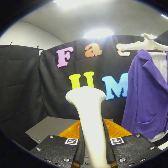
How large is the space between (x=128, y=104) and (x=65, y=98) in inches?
30.72

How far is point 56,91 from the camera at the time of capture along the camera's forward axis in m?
0.945

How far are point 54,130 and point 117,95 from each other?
29.44 inches

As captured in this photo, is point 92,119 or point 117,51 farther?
point 117,51

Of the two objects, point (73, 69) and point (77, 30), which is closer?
point (73, 69)

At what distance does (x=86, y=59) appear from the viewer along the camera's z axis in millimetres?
933

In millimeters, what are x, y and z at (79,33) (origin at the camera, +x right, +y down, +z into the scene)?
(-235, -2029, 2121)

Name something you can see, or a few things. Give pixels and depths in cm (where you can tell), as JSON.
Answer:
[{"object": "white hanger", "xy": [148, 45]}, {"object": "purple cardigan", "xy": [150, 98], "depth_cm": 24.0}, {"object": "white shirt", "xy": [160, 63]}, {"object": "white garment steamer", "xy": [89, 112], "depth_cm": 12.2}]

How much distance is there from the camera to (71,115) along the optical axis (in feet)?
3.012

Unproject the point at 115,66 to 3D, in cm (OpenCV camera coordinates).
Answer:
(35.7, -24.6, 82.6)

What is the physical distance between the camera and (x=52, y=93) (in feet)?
3.054

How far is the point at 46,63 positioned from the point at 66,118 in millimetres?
907

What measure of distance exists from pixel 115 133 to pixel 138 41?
1272 mm

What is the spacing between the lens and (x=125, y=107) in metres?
0.337

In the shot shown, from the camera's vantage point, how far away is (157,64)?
0.749ft

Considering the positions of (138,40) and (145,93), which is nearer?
(145,93)

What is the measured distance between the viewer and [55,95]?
93.7 cm

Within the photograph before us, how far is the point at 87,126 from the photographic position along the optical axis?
0.101 meters
